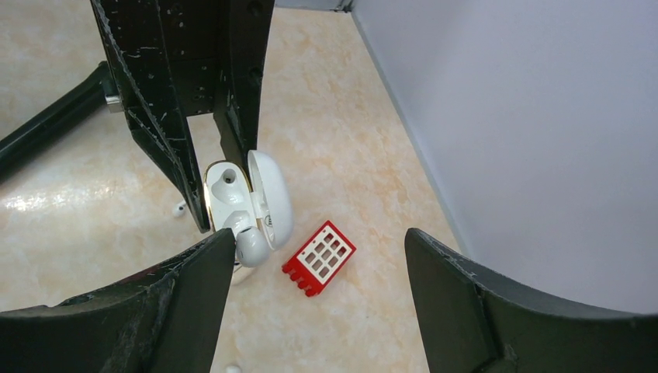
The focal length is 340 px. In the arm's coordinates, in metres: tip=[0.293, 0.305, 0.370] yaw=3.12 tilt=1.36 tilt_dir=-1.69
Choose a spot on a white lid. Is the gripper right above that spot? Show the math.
White lid: at (270, 197)
Spot straight below the gripper: (211, 316)
Error right in the image: about -0.020 m, after correcting for the viewing angle (in raw pixels, the point is right of the landing spot)
Error up in the image: about 0.020 m
Image right, in the arm's axes = (cos(yaw), sin(yaw)) = (cos(3.12), sin(3.12)) = (-1.000, 0.022)
Image up, in the arm's axes = (-sin(yaw), cos(yaw)) = (-0.022, -1.000)
Move = error right * image right + error up * image up = -0.020 * (-1.000, 0.022) + 0.020 * (-0.022, -1.000) = (0.020, -0.020) m
New position = tip + move = (0.293, 0.305) + (0.020, -0.020) = (0.313, 0.285) m
Distance to move = sqrt(0.020^2 + (-0.020)^2) = 0.028 m
Lined up (within 0.02 m)? 0.028 >= 0.02, so no
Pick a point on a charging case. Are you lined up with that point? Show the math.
Charging case: at (247, 205)
Spot straight below the gripper: (211, 316)
Error right in the image: about -0.027 m, after correcting for the viewing angle (in raw pixels, the point is right of the landing spot)
Error up in the image: about 0.022 m
Image right, in the arm's axes = (cos(yaw), sin(yaw)) = (cos(3.12), sin(3.12)) = (-1.000, 0.022)
Image up, in the arm's axes = (-sin(yaw), cos(yaw)) = (-0.022, -1.000)
Move = error right * image right + error up * image up = -0.027 * (-1.000, 0.022) + 0.022 * (-0.022, -1.000) = (0.027, -0.023) m
New position = tip + move = (0.293, 0.305) + (0.027, -0.023) = (0.320, 0.282) m
Distance to move = sqrt(0.027^2 + (-0.023)^2) = 0.035 m
Lined up (within 0.02 m)? 0.035 >= 0.02, so no
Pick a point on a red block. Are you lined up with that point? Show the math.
Red block: at (318, 259)
Spot straight below the gripper: (211, 316)
Error right in the image: about 0.134 m
Error up in the image: about 0.081 m
Image right, in the arm's axes = (cos(yaw), sin(yaw)) = (cos(3.12), sin(3.12)) = (-1.000, 0.022)
Image up, in the arm's axes = (-sin(yaw), cos(yaw)) = (-0.022, -1.000)
Move = error right * image right + error up * image up = 0.134 * (-1.000, 0.022) + 0.081 * (-0.022, -1.000) = (-0.136, -0.078) m
New position = tip + move = (0.293, 0.305) + (-0.136, -0.078) = (0.157, 0.227) m
Distance to move = sqrt((-0.136)^2 + (-0.078)^2) = 0.157 m
Lined up (within 0.02 m)? 0.157 >= 0.02, so no
